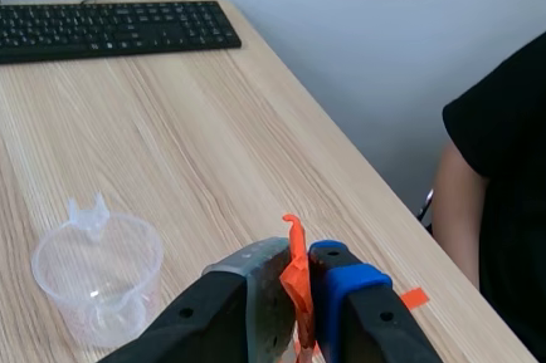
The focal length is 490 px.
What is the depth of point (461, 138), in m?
0.75
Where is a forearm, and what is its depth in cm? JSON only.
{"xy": [459, 187], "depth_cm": 76.3}
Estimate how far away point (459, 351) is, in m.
0.51
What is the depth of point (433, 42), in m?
0.87
